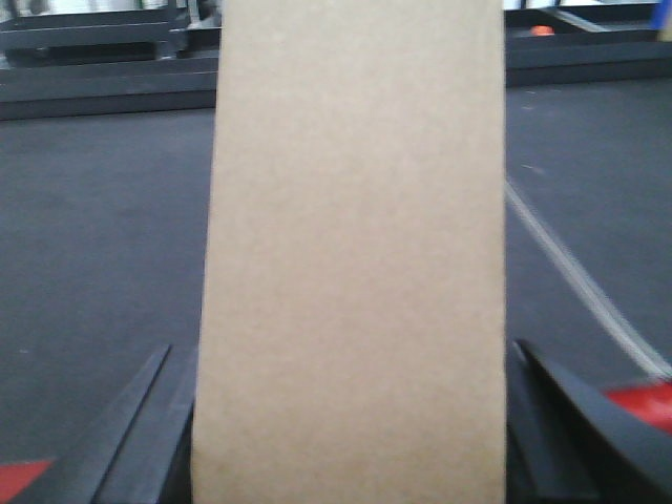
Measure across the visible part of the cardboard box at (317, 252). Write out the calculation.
Physical span ≈ 5.0 cm
Edges: (207, 252), (504, 252)
Span in the image = 504 − 207 = 297 px
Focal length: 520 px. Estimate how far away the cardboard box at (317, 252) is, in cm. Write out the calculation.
Distance = focal length × physical span ÷ span in the image = 520 × 5.0 ÷ 297 = 8.8 cm
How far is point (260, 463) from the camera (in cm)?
8.5
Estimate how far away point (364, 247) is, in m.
0.09
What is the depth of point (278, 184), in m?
0.09
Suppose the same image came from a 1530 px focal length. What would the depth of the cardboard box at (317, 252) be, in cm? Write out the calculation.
Distance = focal length × physical span ÷ span in the image = 1530 × 5.0 ÷ 297 = 25.8 cm
